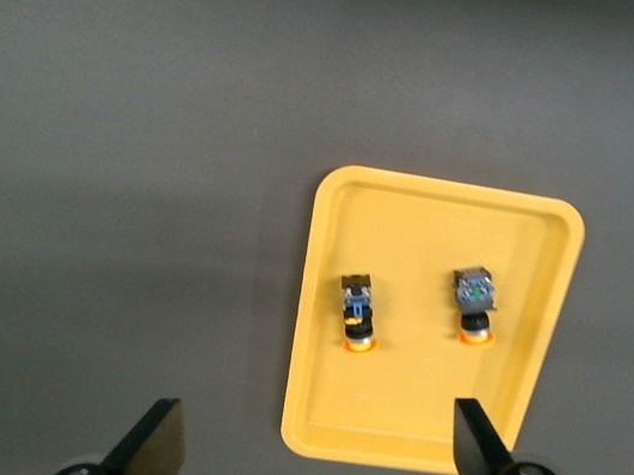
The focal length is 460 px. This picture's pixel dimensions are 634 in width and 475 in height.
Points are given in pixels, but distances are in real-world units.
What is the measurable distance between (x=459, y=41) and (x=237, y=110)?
216 millimetres

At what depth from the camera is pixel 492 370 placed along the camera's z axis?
51.1cm

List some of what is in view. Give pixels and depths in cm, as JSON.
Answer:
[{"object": "tray", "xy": [432, 221], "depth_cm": 46.7}]

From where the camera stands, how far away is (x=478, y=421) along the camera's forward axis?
0.418ft

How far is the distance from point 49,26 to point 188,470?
0.500 m

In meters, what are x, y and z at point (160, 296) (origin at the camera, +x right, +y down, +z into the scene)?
(-0.167, 0.064, 0.500)

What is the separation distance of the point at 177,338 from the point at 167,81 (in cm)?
26.7

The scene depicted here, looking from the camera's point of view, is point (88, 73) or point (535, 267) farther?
point (535, 267)

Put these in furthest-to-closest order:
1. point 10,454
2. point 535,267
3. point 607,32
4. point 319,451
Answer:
point 10,454
point 319,451
point 535,267
point 607,32

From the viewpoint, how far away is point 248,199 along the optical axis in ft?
1.540

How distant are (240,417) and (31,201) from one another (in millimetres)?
322

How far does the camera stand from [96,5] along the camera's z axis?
427 mm

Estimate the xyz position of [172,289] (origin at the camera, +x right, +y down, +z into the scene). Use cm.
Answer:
(-15.3, 5.6, 49.8)

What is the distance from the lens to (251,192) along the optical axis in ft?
1.532

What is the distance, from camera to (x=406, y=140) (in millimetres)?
448

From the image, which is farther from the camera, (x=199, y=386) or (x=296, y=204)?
(x=199, y=386)

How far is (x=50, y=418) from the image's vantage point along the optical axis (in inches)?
21.49

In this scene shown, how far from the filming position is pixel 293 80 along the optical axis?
1.435 ft
